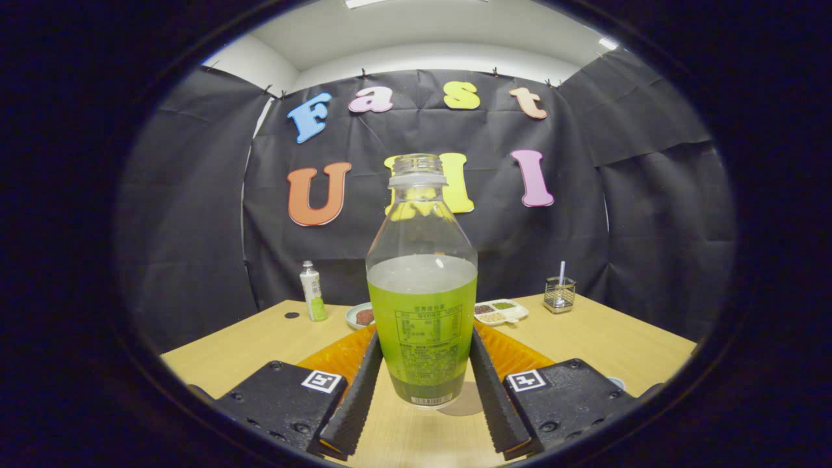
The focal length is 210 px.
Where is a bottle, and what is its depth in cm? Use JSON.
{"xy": [423, 254], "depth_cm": 10.0}
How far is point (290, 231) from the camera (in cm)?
75.3
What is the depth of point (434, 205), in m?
0.110
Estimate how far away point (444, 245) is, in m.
0.104
